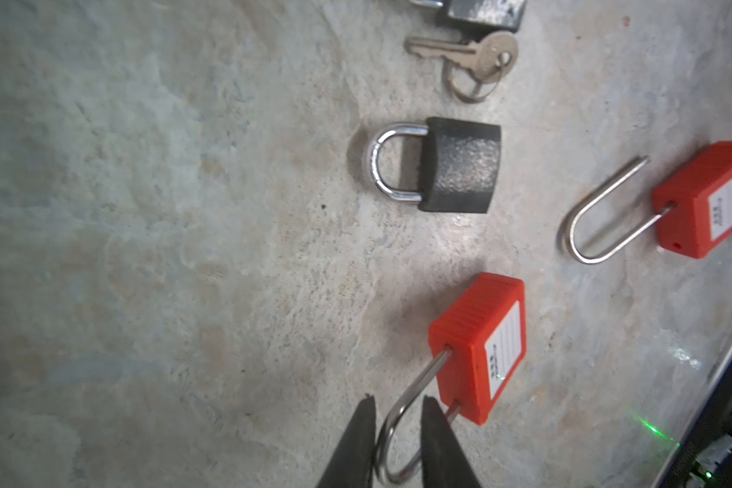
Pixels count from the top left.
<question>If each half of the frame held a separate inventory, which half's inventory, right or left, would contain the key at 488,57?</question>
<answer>right</answer>
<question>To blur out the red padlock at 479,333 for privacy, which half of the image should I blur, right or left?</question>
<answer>right</answer>
